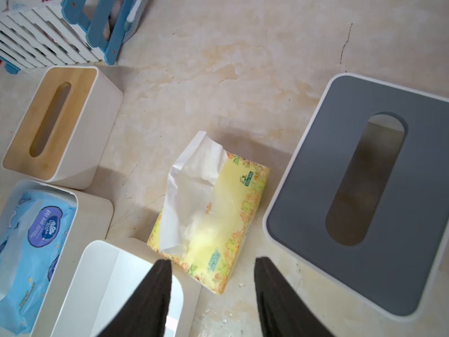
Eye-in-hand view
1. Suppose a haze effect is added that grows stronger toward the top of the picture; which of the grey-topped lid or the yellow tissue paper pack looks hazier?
the grey-topped lid
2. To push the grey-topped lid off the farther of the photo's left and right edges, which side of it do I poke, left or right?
right
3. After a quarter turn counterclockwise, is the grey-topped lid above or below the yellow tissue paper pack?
above
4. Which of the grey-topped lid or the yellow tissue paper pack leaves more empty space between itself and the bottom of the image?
the grey-topped lid
